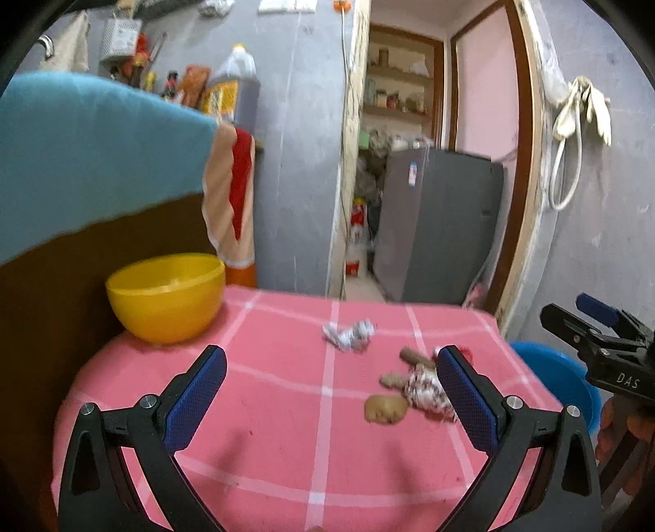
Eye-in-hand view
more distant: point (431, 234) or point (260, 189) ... point (431, 234)
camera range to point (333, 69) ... 51 centimetres
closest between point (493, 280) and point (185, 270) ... point (185, 270)
